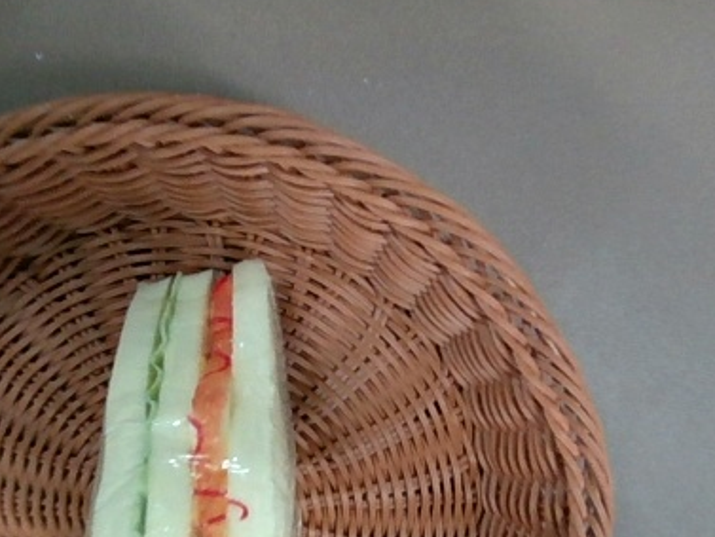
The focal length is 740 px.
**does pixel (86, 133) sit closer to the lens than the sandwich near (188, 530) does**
nope

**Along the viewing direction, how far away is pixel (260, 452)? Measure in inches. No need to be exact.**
around 8in

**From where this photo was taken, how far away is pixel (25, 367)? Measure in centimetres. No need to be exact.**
around 27cm

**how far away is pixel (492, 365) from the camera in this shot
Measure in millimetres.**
around 245mm

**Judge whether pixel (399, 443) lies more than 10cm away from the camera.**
yep

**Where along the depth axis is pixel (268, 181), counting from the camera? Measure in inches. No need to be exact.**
around 9in

